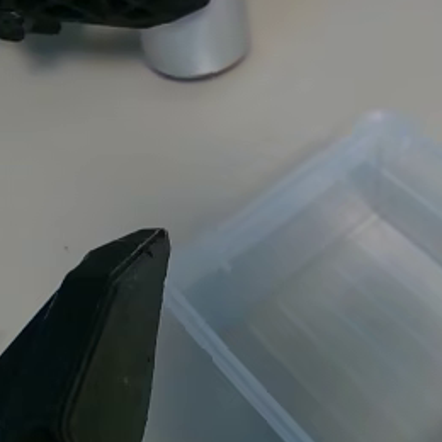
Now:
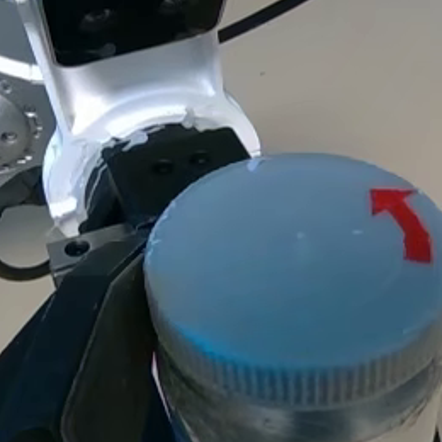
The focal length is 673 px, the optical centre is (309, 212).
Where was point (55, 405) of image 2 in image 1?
on the gripper
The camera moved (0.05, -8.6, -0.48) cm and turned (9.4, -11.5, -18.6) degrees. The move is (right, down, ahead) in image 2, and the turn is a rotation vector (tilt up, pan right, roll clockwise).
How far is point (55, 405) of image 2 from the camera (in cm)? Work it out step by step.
In image 1: it moves with the camera, so can't triangulate
Estimated depth ≈ 8.0 cm
